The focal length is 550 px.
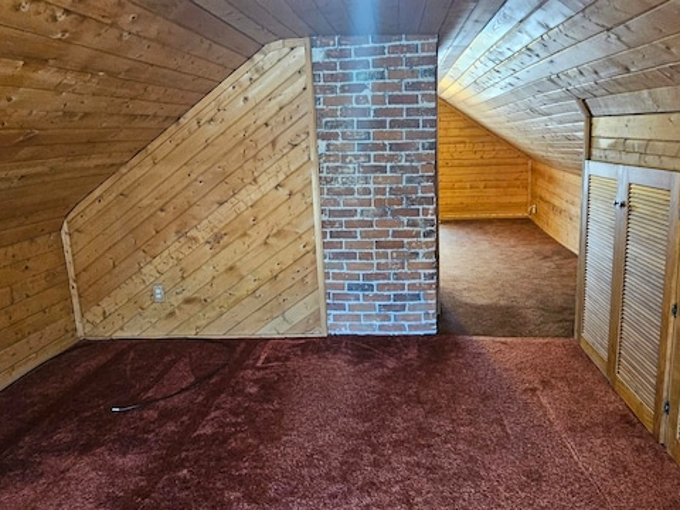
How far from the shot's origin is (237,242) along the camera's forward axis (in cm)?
352

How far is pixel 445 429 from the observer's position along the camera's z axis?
7.93 feet

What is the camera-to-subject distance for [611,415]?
7.97ft

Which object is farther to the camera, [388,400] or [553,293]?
[553,293]

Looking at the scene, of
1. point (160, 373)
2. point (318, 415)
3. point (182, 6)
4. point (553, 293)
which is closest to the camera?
point (182, 6)

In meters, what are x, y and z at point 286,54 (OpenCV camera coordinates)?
(-0.31, -1.18, 3.23)

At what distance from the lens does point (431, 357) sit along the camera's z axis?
10.4 ft

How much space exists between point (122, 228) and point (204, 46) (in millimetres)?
1490

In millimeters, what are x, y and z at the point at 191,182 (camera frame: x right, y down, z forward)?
(-925, -457, 3475)

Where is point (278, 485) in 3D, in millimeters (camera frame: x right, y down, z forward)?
(-234, 879, 2102)

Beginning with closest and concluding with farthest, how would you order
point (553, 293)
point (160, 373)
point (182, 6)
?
point (182, 6) → point (160, 373) → point (553, 293)

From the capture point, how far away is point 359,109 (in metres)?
3.26

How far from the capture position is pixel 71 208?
11.7 ft

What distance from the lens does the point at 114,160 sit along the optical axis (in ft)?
10.9

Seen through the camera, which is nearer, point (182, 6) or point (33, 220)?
point (182, 6)

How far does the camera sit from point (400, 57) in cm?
316

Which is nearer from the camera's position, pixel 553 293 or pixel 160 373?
pixel 160 373

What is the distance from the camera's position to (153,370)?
3.23m

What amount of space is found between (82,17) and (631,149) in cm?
218

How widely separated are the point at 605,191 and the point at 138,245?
9.22 ft

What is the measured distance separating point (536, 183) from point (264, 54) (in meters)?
5.35

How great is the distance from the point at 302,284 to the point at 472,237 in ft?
12.2
